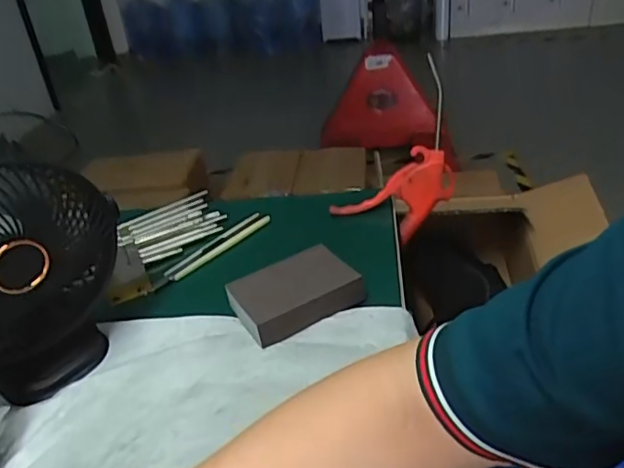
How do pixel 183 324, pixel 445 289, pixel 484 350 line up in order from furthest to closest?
pixel 445 289, pixel 183 324, pixel 484 350

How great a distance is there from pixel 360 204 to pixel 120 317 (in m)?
0.257

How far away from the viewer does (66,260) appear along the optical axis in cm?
43.3

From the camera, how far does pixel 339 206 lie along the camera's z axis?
0.592 metres

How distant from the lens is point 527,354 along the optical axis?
25.3 cm

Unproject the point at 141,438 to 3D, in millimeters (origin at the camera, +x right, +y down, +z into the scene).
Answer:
(-119, 142, 396)

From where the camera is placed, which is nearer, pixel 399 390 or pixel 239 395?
pixel 399 390

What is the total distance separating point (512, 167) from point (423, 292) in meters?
1.327

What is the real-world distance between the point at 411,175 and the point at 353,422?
315mm

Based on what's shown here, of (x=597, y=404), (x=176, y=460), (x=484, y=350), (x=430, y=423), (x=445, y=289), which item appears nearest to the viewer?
(x=597, y=404)

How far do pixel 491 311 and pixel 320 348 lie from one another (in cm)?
17.9

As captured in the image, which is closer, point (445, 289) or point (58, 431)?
point (58, 431)

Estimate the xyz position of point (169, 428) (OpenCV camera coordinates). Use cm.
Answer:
(-10.0, 13.6, 40.0)

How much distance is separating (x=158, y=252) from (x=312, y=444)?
34.1cm

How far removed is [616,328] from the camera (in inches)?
9.02

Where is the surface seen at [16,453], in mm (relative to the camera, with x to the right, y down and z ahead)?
(-205, 152, 392)

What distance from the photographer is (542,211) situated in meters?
0.730

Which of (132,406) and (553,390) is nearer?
(553,390)

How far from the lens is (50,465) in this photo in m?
0.379

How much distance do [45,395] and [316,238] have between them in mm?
296

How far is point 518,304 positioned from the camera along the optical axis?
10.71 inches

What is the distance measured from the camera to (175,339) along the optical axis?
1.521ft

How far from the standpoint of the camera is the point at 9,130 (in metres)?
0.722
